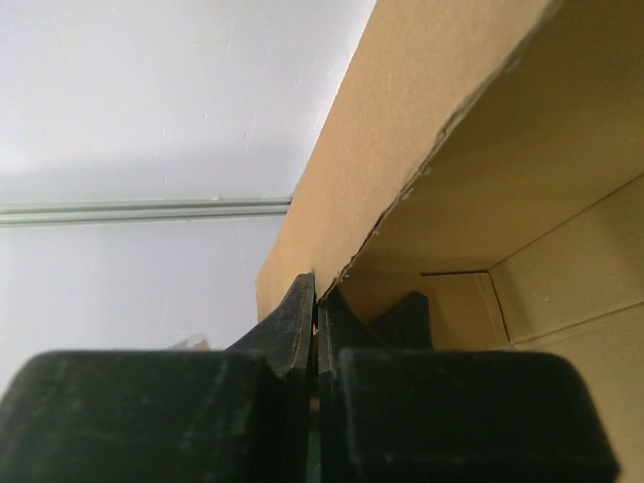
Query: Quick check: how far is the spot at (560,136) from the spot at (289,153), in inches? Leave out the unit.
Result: 21.6
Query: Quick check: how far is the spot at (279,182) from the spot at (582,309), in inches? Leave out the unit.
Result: 23.3
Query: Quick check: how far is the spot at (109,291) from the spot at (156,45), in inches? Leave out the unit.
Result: 16.4
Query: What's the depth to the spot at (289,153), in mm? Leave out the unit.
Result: 675
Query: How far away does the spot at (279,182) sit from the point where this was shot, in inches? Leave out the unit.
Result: 29.9
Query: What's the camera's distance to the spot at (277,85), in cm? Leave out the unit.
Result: 52.8
